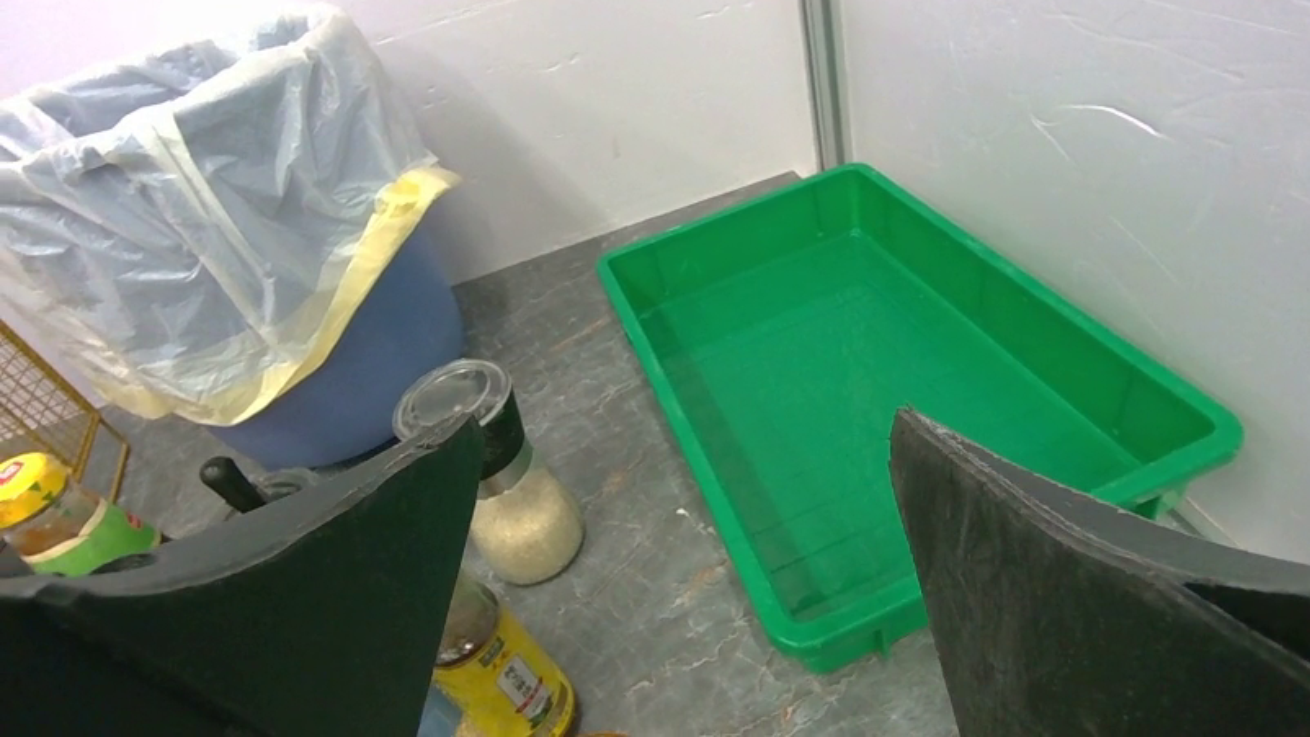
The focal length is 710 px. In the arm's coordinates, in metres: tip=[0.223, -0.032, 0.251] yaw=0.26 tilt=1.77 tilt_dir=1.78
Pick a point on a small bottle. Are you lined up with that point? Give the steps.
Small bottle: pixel (526, 520)
Where the gripper would land if it went straight down: below the picture
Gap right in the picture ~ -0.138 m
Gap up in the picture ~ 0.145 m
Picture right, in the arm's axes = (cos(yaw), sin(yaw)) = (cos(0.26), sin(0.26)) = (0.966, 0.257)
Picture up, in the arm's axes = (-sin(yaw), cos(yaw)) = (-0.257, 0.966)
Move = gap right * picture right + gap up * picture up = -0.138 * (0.966, 0.257) + 0.145 * (-0.257, 0.966) = (-0.171, 0.105) m
Target = tip + move = (0.223, -0.032) + (-0.171, 0.105) = (0.052, 0.073) m
Distance to move = sqrt((-0.171)**2 + 0.105**2) = 0.201 m
Lined up (within 0.02 m)? 0.201 >= 0.02, so no
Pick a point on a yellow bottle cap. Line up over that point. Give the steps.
Yellow bottle cap: pixel (31, 474)
Where the gripper would land if it went straight down: below the picture
Gap right in the picture ~ -0.291 m
Gap up in the picture ~ 0.090 m
Picture right, in the arm's axes = (cos(yaw), sin(yaw)) = (cos(0.26), sin(0.26)) = (0.966, 0.257)
Picture up, in the arm's axes = (-sin(yaw), cos(yaw)) = (-0.257, 0.966)
Move = gap right * picture right + gap up * picture up = -0.291 * (0.966, 0.257) + 0.090 * (-0.257, 0.966) = (-0.304, 0.012) m
Target = tip + move = (0.223, -0.032) + (-0.304, 0.012) = (-0.081, -0.020) m
Distance to move = sqrt((-0.304)**2 + 0.012**2) = 0.304 m
Lined up before moving (within 0.02 m)? 0.304 >= 0.02, so no
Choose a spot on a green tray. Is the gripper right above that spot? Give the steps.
Green tray: pixel (820, 311)
Where the gripper would land if it went straight down: below the picture
Gap right in the picture ~ 0.054 m
Gap up in the picture ~ 0.345 m
Picture right, in the arm's axes = (cos(yaw), sin(yaw)) = (cos(0.26), sin(0.26)) = (0.966, 0.257)
Picture up, in the arm's axes = (-sin(yaw), cos(yaw)) = (-0.257, 0.966)
Move = gap right * picture right + gap up * picture up = 0.054 * (0.966, 0.257) + 0.345 * (-0.257, 0.966) = (-0.037, 0.347) m
Target = tip + move = (0.223, -0.032) + (-0.037, 0.347) = (0.186, 0.315) m
Distance to move = sqrt((-0.037)**2 + 0.347**2) = 0.349 m
Lined up (within 0.02 m)? 0.349 >= 0.02, so no
